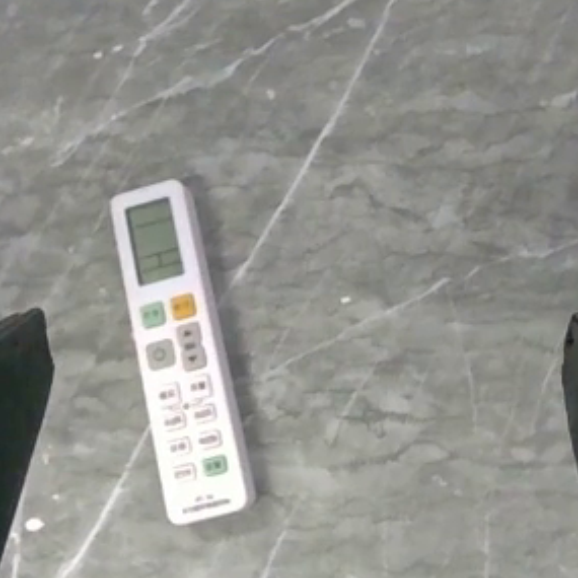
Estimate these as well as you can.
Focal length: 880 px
Along the camera's viewing axis, the white remote control is 15 in out.
Taking its longest dimension, the white remote control measures about 6 in.
